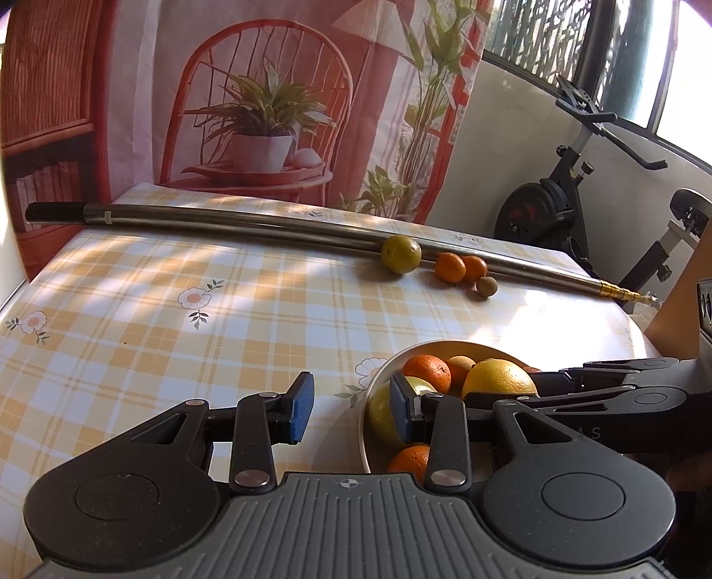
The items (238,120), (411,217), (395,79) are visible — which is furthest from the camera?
(411,217)

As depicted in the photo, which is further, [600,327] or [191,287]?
[600,327]

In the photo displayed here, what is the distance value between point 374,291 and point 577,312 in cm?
34.6

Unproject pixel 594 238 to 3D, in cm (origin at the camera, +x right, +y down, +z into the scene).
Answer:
(106.2, -27.4, 114.0)

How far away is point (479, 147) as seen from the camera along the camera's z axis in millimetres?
1364

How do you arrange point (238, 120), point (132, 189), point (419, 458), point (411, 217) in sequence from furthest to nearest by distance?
point (411, 217) > point (238, 120) > point (132, 189) > point (419, 458)

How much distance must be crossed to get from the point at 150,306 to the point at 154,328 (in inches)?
1.21

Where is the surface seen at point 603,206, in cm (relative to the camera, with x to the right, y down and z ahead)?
(110.6, -41.3, 109.6)

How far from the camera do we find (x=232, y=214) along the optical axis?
374 millimetres

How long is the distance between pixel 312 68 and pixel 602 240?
4.240 ft

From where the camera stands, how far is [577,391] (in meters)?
0.190

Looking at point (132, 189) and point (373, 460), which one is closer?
point (373, 460)

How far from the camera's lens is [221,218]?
0.370 meters

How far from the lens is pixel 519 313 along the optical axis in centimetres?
39.2

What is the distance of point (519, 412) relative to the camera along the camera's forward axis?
85mm

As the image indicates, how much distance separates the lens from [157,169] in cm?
51.7

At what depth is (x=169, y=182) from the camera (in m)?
0.550

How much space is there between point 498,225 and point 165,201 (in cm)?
146.9

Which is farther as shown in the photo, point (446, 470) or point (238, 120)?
point (238, 120)

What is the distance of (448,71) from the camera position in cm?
80.0

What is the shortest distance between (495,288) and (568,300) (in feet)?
0.607

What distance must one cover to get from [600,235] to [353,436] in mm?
1449

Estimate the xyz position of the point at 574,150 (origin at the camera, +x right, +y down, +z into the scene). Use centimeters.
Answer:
(90.1, -60.6, 100.4)
